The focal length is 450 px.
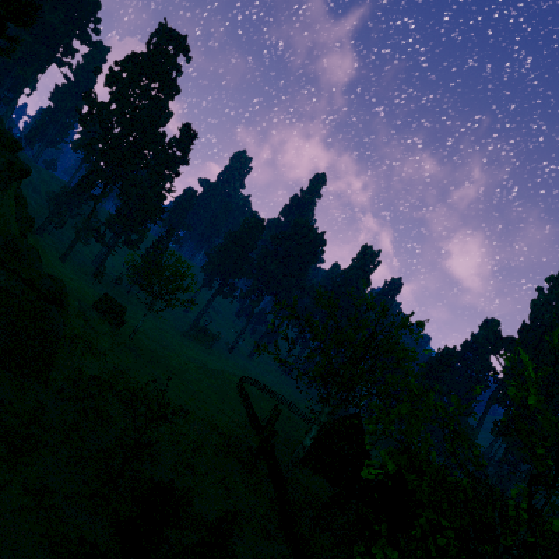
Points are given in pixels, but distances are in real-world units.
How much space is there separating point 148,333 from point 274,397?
74.0 ft

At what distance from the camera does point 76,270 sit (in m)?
71.9

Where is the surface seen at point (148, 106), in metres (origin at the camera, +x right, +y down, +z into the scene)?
(-20.96, -27.52, 72.45)

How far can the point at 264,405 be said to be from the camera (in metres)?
66.4

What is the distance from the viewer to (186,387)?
44.6 metres

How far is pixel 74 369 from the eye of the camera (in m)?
29.8

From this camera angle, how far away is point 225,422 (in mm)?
41039

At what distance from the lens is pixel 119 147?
2585 inches

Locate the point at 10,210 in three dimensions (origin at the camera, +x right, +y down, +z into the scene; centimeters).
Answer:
(-2290, -585, 3778)

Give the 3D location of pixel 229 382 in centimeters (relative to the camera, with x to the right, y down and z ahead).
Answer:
(-697, 1442, 6178)

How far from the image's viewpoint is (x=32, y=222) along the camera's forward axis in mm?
47527

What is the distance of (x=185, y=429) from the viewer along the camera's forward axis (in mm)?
32949

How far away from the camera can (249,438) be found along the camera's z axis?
40.8m

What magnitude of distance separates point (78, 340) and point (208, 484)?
15.8 meters
